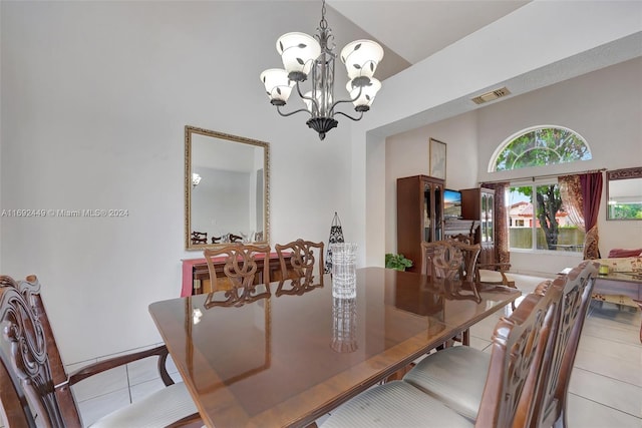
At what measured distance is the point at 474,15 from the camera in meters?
2.83

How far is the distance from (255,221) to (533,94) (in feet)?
21.6

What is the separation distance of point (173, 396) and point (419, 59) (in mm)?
4313

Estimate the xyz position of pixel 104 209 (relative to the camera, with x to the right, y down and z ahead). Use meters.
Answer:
(-1.78, -0.03, 2.24)

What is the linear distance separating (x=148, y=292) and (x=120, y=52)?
6.84ft

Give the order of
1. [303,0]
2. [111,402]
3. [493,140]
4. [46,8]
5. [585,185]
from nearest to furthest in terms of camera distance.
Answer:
[111,402]
[46,8]
[303,0]
[585,185]
[493,140]

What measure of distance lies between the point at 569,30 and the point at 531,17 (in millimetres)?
324

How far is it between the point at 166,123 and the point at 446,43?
10.9ft

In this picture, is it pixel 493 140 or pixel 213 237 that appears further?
pixel 493 140

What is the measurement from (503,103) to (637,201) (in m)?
3.12

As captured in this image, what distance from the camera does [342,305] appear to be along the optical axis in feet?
4.40

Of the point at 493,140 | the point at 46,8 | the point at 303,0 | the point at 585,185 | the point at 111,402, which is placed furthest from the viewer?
the point at 493,140

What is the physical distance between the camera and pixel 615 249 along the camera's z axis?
4.53m

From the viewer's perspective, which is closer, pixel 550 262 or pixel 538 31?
pixel 538 31

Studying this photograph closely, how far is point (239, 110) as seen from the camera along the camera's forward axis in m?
2.96

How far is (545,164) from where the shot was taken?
5711mm

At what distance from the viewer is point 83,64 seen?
7.11ft

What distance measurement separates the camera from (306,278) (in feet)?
6.63

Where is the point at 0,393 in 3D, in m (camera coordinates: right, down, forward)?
(-0.67, 0.38, 0.57)

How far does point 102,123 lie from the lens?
2232 mm

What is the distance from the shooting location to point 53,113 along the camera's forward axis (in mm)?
2059

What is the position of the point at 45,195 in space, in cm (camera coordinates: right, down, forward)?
(-206, -14, 203)

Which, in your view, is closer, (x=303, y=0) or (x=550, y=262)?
(x=303, y=0)
